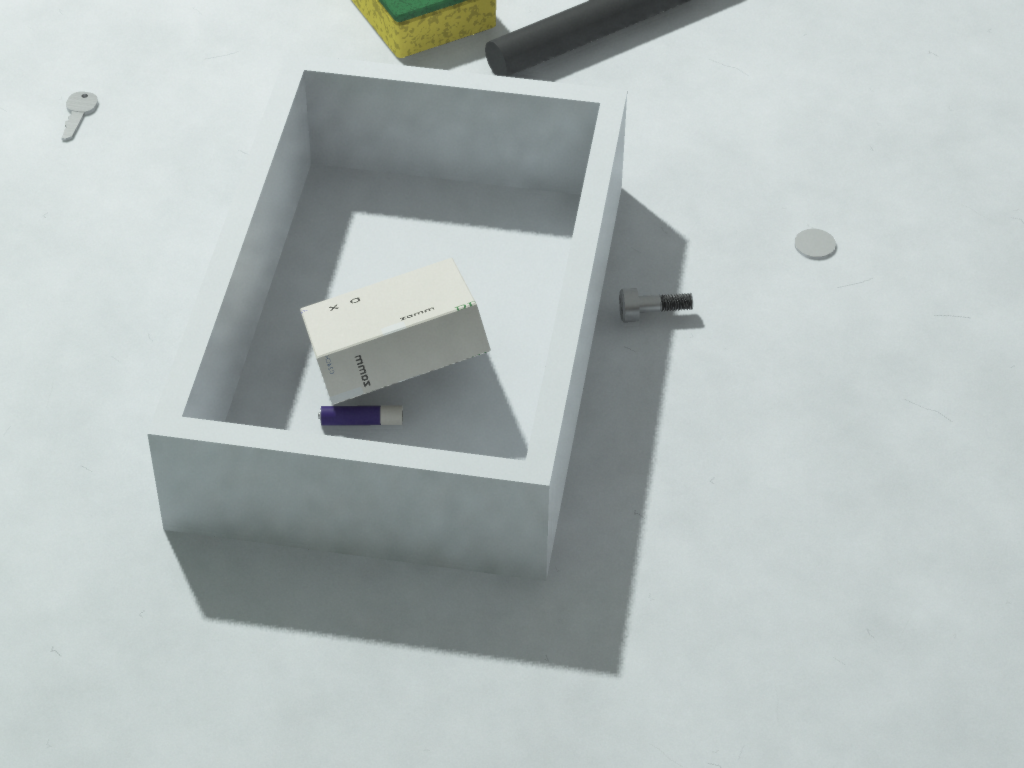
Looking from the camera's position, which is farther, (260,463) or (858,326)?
(858,326)

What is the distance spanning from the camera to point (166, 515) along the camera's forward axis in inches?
45.25

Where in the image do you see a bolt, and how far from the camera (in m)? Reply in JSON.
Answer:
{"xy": [650, 303], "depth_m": 1.255}

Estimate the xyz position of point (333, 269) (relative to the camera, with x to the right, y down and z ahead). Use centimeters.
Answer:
(-10.2, -6.6, 128.6)

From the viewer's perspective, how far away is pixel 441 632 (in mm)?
1116

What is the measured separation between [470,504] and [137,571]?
0.178 meters

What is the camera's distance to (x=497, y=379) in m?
1.228

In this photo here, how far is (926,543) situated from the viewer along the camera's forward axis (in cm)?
115.7

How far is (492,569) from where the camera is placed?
1.138m

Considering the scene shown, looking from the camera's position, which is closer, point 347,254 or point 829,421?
point 829,421

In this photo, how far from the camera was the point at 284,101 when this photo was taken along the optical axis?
4.183 feet

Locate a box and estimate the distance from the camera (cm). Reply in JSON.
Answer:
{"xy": [395, 330], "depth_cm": 116.9}

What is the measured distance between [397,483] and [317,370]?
15.2 cm

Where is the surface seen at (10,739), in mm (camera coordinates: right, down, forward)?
(-239, 170, 1071)

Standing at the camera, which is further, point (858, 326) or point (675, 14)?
point (675, 14)

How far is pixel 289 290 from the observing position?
1.274 meters

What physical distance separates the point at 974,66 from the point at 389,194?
38.6 centimetres

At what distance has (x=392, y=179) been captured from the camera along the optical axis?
1.338m

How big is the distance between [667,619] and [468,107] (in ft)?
1.123
